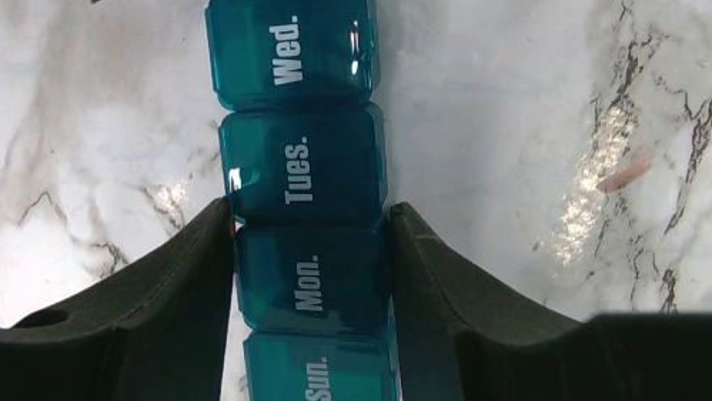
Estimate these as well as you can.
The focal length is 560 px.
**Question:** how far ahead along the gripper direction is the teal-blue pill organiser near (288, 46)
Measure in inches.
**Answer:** 0.7 inches

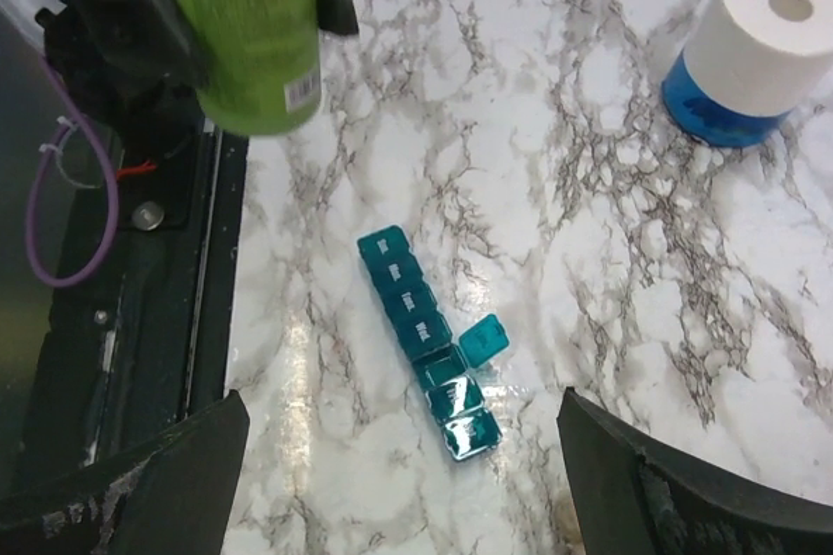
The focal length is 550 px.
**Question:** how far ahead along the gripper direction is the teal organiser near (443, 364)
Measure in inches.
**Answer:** 7.0 inches

